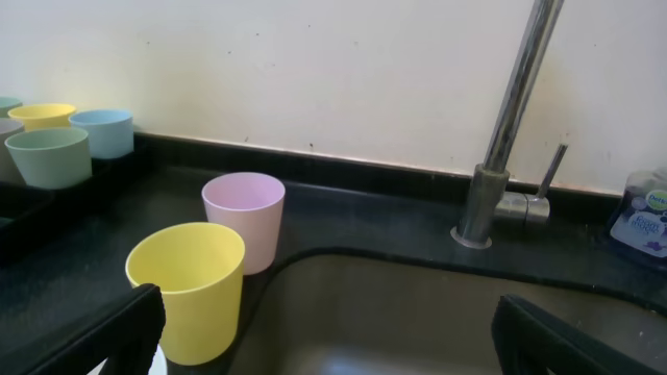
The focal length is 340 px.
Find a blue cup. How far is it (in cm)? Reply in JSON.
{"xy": [102, 131], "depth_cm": 44.6}
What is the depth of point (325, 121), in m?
0.483
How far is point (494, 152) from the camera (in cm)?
36.3
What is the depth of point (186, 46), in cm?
46.3
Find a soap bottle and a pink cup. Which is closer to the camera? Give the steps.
Soap bottle: pixel (641, 218), depth ≈ 39.5 cm
Pink cup: pixel (243, 213), depth ≈ 29.2 cm
Depths: 29.2 < 39.5
Closer to the camera: pink cup
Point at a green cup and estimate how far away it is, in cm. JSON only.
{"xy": [47, 154], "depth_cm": 36.3}
